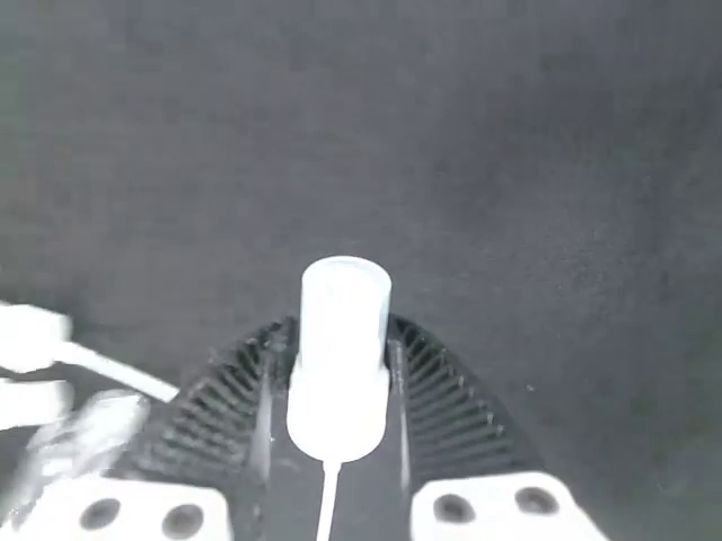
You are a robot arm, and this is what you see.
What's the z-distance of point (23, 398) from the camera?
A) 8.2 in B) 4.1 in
A
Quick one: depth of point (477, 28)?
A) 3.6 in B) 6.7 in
B
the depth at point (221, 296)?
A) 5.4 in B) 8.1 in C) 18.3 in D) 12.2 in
B
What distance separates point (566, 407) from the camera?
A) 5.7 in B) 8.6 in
B
